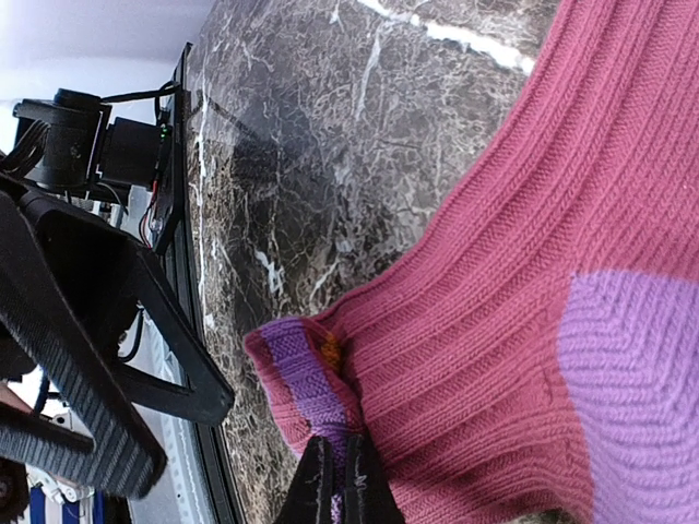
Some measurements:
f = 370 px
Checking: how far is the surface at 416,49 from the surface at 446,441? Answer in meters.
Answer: 0.11 m
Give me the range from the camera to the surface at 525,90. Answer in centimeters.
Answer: 7 cm
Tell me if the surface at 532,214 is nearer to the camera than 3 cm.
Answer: Nope
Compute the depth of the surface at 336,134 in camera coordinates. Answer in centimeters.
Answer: 13 cm
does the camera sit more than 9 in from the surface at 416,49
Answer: Nope
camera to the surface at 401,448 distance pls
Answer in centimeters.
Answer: 8 cm
